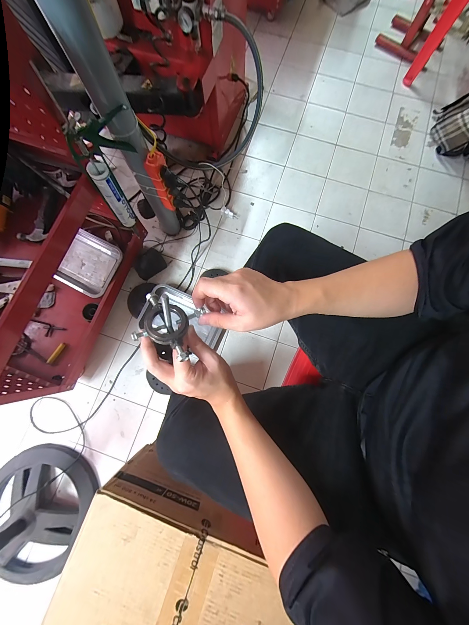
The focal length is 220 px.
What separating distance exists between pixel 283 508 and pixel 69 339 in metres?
0.93

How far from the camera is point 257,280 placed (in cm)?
27.6

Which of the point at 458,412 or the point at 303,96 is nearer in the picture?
the point at 458,412

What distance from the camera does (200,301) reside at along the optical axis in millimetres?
272

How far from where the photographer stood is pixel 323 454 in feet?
1.08

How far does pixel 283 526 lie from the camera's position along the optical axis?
247 millimetres

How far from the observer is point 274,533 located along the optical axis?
250mm

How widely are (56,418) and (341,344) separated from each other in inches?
41.92

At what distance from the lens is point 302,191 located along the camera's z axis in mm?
1047

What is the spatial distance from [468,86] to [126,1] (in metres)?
1.81

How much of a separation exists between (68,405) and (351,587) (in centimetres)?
102.2

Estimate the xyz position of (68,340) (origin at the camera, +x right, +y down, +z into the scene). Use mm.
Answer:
(-640, 109, 854)

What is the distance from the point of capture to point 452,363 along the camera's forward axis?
233mm

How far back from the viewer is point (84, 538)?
37.7 centimetres

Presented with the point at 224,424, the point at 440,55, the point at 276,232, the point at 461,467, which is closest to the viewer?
the point at 461,467

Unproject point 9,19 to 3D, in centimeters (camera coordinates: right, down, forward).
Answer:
(-70.4, -91.8, 69.4)

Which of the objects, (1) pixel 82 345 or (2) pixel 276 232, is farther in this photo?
(1) pixel 82 345

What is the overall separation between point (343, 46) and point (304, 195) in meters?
1.06

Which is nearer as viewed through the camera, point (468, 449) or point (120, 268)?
point (468, 449)

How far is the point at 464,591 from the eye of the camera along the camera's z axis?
0.469ft

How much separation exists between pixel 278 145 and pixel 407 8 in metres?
1.49

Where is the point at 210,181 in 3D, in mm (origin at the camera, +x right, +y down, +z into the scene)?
(-113, -625, 1056)

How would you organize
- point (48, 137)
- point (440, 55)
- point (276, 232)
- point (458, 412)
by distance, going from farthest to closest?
1. point (440, 55)
2. point (48, 137)
3. point (276, 232)
4. point (458, 412)
